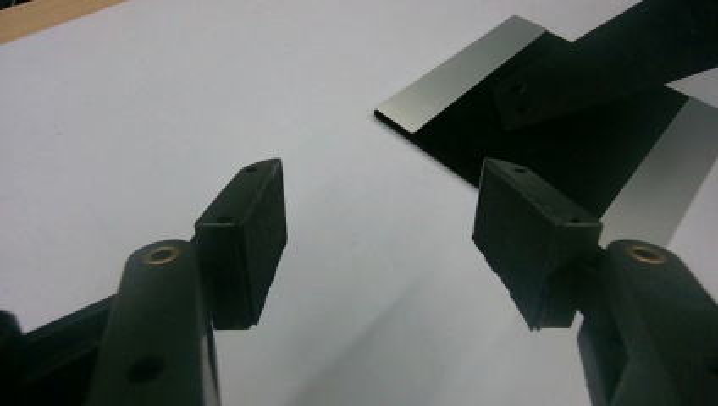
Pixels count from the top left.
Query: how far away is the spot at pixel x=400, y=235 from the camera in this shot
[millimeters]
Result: 176
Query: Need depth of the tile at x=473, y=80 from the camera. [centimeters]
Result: 23.8
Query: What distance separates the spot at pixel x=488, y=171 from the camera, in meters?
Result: 0.101
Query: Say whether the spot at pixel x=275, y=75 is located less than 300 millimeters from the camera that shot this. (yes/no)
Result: Yes
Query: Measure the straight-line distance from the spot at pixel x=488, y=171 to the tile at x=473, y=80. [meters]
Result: 0.158
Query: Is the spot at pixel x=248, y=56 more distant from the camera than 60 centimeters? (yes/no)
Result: No
